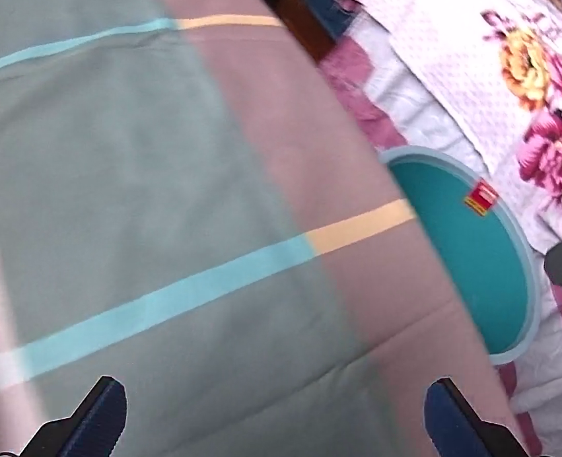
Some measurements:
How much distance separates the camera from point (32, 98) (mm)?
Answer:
Roughly 210 mm.
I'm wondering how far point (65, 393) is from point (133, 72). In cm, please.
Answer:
It comes to 20.2 cm.
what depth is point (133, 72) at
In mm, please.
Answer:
Estimated at 246 mm.
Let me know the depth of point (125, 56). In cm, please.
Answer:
25.2 cm, roughly.
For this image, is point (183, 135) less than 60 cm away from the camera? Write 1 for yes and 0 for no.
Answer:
1
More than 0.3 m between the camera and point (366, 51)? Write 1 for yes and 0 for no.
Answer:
1
